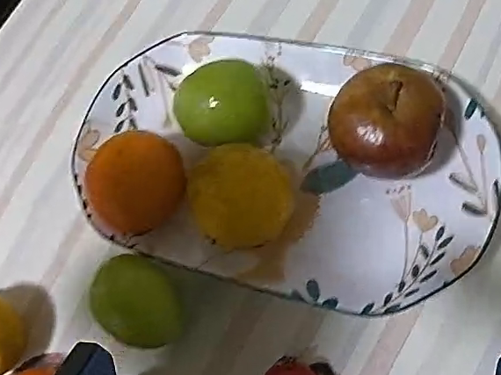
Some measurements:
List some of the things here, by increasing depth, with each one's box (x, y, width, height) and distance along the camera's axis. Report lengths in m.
red brown apple: [327, 63, 118, 115], 0.275 m
yellow lemon: [188, 143, 107, 106], 0.282 m
green apple: [89, 254, 94, 95], 0.286 m
orange fruit: [84, 130, 102, 105], 0.300 m
green apple: [173, 60, 97, 87], 0.307 m

